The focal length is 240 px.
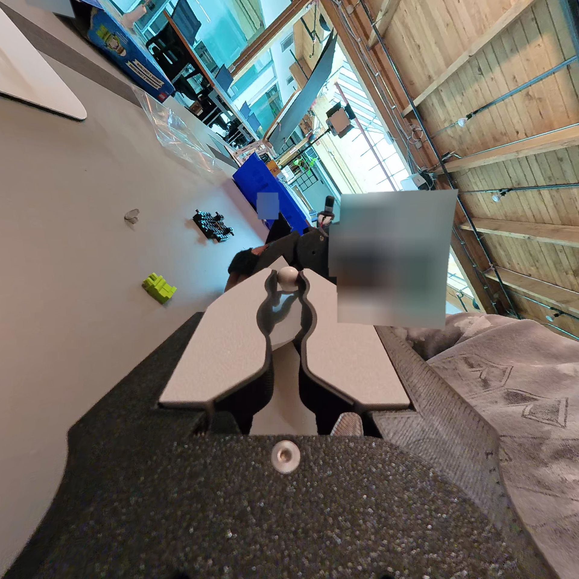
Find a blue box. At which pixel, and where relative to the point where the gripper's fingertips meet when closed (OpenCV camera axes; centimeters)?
(125,53), offset (-26.2, -37.0, 24.7)

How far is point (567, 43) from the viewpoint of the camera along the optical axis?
211.5cm

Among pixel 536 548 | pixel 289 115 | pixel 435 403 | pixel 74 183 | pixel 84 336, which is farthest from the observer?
pixel 289 115

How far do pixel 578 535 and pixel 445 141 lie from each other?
5.554 metres

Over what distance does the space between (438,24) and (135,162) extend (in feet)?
15.614

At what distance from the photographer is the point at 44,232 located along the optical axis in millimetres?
137

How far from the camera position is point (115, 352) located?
133 millimetres

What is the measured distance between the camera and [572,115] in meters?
2.392

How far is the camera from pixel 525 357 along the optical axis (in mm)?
296

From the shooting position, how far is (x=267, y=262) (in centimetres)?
22.8

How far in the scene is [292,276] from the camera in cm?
13.3

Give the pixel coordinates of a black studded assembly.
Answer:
(213, 226)

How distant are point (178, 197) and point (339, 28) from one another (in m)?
5.896

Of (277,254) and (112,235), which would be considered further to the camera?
(277,254)

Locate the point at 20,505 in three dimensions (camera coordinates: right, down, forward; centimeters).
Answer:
(-8.7, 7.0, 7.9)

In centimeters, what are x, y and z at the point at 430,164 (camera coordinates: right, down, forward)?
(276.8, -245.5, 476.0)

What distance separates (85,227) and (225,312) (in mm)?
142

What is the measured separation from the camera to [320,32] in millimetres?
4865

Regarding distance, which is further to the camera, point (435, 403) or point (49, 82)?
point (49, 82)
